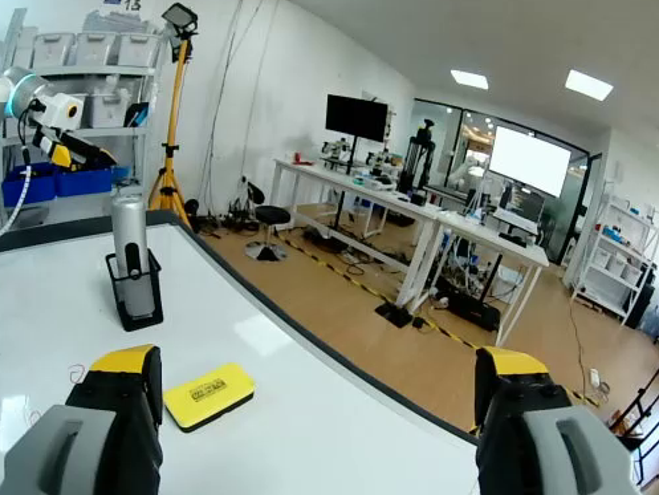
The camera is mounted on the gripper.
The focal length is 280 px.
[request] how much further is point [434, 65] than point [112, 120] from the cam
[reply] Point [434, 65] is farther by 7.7 ft.
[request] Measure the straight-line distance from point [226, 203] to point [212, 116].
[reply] The distance is about 3.1 ft.
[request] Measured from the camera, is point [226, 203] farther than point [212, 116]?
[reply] Yes.
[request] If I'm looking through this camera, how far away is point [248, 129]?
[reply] Roughly 8.8 ft from the viewpoint.
